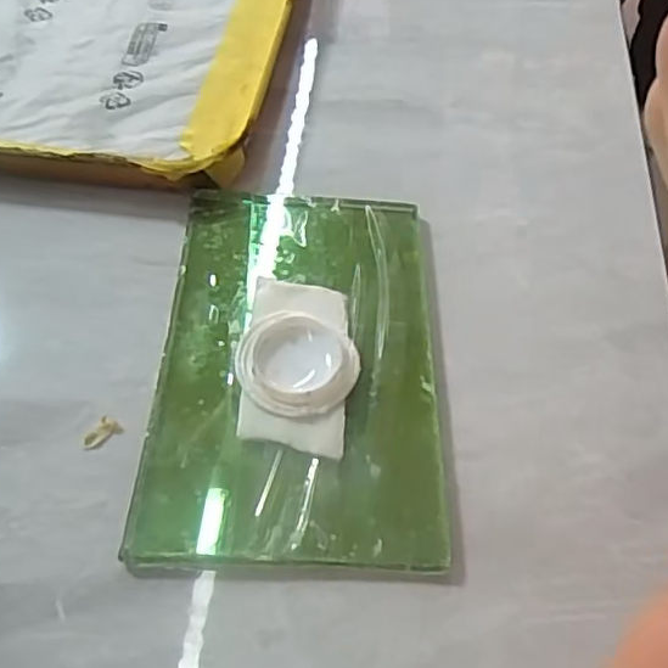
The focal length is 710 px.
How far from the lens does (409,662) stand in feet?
0.458

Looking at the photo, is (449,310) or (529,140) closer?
(449,310)

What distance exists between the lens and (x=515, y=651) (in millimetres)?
141

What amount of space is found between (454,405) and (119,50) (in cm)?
16.6

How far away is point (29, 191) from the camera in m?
0.209

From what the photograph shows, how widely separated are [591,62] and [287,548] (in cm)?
19.0

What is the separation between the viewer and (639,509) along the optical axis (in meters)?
0.159

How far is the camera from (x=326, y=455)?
15.7cm

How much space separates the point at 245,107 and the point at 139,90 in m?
0.035

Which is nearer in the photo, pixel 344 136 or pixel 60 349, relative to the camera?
pixel 60 349

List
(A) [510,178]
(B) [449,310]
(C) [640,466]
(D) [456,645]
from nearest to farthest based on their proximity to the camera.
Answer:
(D) [456,645] → (C) [640,466] → (B) [449,310] → (A) [510,178]

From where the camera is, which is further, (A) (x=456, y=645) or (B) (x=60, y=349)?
(B) (x=60, y=349)

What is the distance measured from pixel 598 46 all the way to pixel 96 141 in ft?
0.550

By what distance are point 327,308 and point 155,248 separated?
0.055 metres

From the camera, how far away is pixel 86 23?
0.249 metres

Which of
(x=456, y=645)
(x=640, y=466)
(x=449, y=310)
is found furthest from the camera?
(x=449, y=310)

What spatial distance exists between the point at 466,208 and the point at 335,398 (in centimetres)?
7.8

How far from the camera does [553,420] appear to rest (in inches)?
6.74

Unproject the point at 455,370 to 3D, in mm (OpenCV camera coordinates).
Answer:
(30, 9, 179)

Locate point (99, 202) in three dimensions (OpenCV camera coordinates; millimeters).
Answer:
(-69, -39, 207)

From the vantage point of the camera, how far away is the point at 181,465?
0.156m

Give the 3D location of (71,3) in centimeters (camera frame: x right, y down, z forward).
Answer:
(-9.5, -11.9, 25.7)

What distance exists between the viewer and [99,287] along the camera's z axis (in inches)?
7.45
